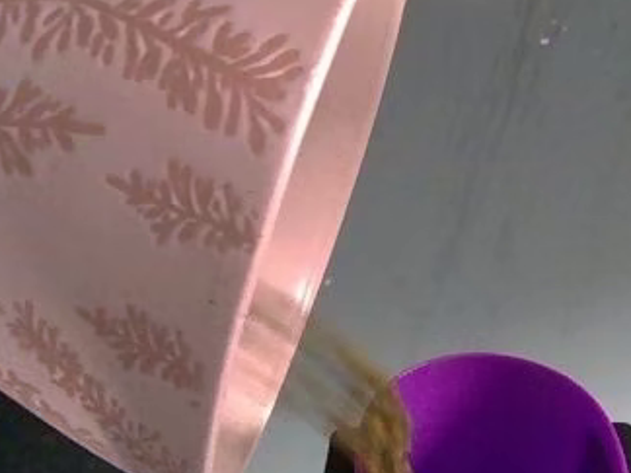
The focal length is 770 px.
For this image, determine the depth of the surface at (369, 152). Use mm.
approx. 771 mm
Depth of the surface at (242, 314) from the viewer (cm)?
approx. 10.9 cm
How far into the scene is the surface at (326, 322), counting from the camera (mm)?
approx. 735 mm
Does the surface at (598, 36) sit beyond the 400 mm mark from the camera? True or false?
true
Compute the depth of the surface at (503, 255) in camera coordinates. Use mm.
approx. 743 mm
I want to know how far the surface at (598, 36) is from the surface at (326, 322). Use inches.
approx. 16.8 in
